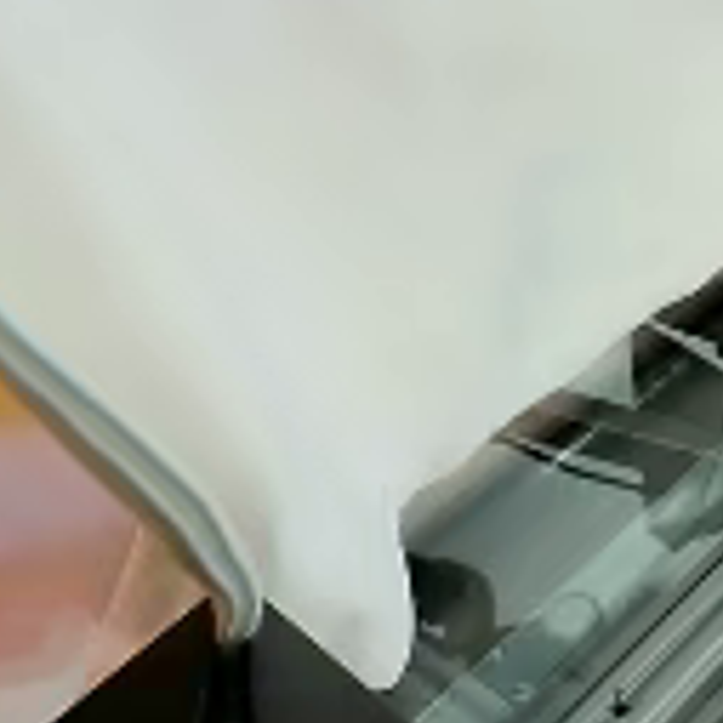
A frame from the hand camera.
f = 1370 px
(1) Tell me the distance from the camera to the spot at pixel x=572, y=708.
A. 45.6 cm B. 72.5 cm C. 28.6 cm D. 18.0 cm
Solution: A. 45.6 cm
(2) Tell me the distance from the camera to the spot at pixel x=668, y=441.
A. 77.3 cm B. 42.5 cm
Solution: B. 42.5 cm
(3) Tell me the distance from the camera to the spot at pixel x=674, y=452.
A. 42.6 cm B. 84.8 cm
Solution: A. 42.6 cm
